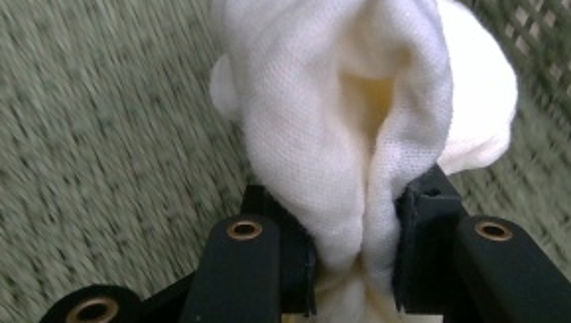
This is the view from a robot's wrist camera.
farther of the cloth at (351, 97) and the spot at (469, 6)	the spot at (469, 6)
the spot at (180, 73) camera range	18.2 cm
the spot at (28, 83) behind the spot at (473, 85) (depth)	7.2 cm
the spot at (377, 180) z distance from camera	7.9 cm
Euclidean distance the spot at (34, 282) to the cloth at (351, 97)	14.4 cm
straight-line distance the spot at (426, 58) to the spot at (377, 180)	2.4 cm
